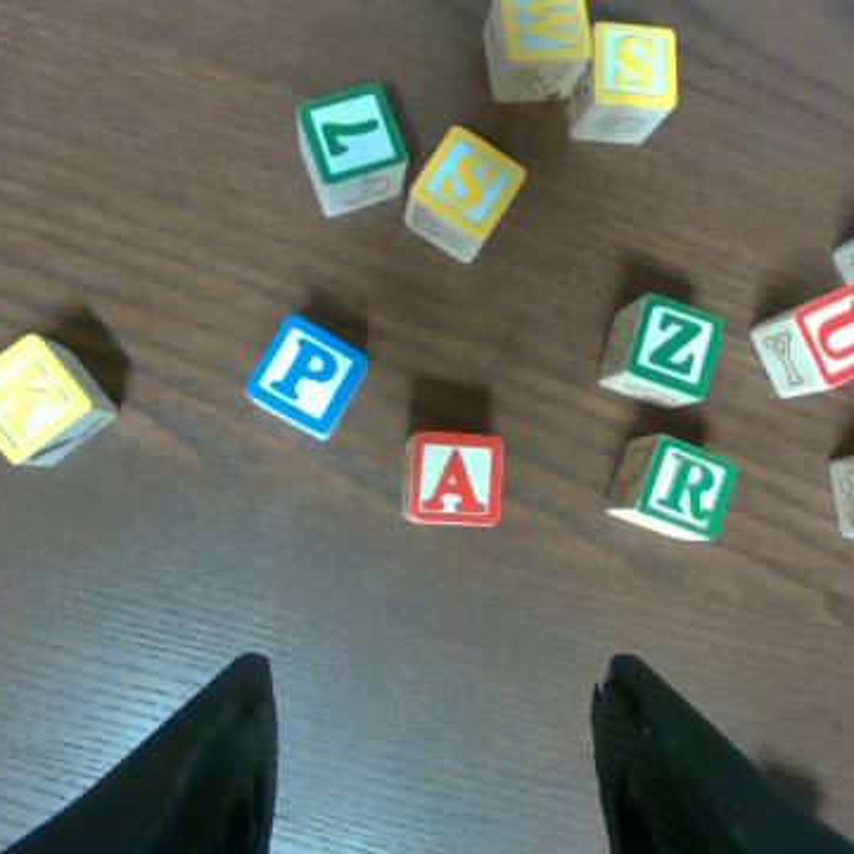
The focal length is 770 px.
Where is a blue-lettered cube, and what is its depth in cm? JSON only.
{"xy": [311, 368], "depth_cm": 24.7}
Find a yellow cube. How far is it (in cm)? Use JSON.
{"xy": [468, 181], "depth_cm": 25.8}
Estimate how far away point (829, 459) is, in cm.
29.8
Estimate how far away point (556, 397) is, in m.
0.287
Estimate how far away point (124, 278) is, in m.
0.272
